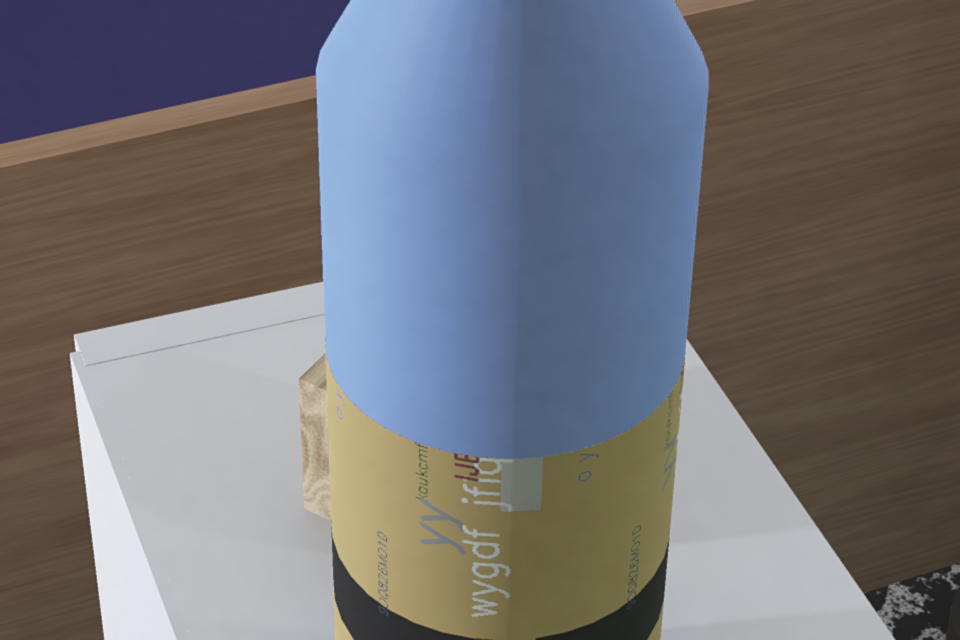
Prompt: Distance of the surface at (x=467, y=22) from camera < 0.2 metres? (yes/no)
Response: no

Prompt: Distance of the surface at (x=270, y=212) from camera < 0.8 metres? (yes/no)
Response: no

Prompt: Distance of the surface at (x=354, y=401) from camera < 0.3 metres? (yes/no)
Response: no

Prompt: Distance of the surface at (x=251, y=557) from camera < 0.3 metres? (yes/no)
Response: no

